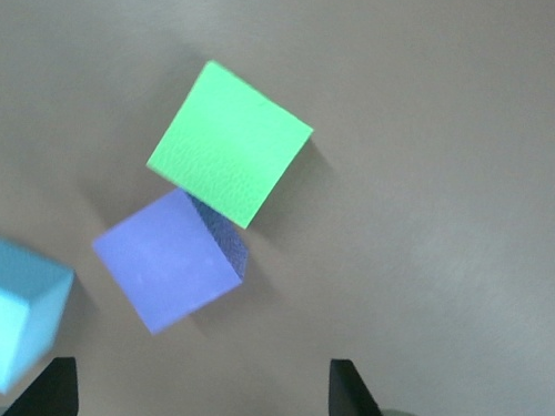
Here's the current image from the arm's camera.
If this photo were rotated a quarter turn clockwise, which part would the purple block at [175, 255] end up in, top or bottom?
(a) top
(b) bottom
(a)
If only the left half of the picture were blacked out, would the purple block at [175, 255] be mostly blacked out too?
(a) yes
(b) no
(a)
